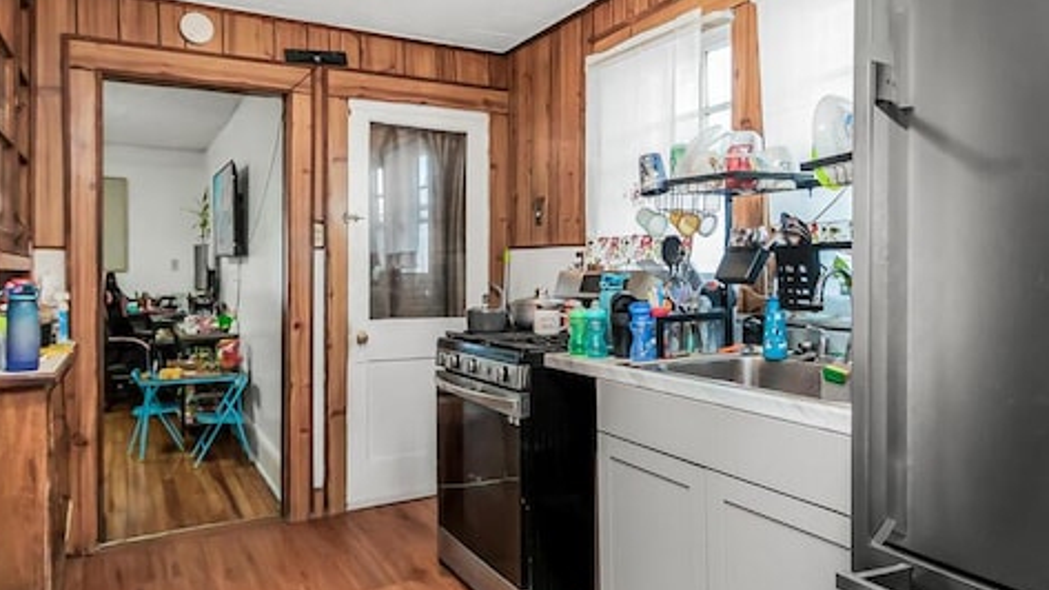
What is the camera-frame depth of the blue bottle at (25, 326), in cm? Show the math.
Opposite edges: (23, 282), (23, 371)
Physical size across the line of sight ≈ 28.0 cm
Size in the image = 371 − 282 = 89 px
Focal length ≈ 760 px
Depth = focal length × physical size / size in the image = 760 × 28.0 / 89 = 239.1 cm
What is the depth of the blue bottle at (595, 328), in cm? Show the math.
Opposite edges: (597, 305), (597, 358)
Physical size across the line of sight ≈ 16.6 cm
Size in the image = 358 − 305 = 53 px
Depth = focal length × physical size / size in the image = 760 × 16.6 / 53 = 238.0 cm
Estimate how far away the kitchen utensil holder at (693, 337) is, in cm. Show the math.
Opposite edges: (656, 334), (729, 332)
Physical size across the line of sight ≈ 22.9 cm
Size in the image = √((729 − 656)² + (334 − 332)²) = 73 px
Depth = focal length × physical size / size in the image = 760 × 22.9 / 73 = 238.4 cm
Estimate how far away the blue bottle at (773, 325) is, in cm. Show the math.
Opposite edges: (775, 297), (774, 360)
Physical size across the line of sight ≈ 18.7 cm
Size in the image = √((775 − 774)² + (360 − 297)²) = 63 px
Depth = focal length × physical size / size in the image = 760 × 18.7 / 63 = 225.6 cm
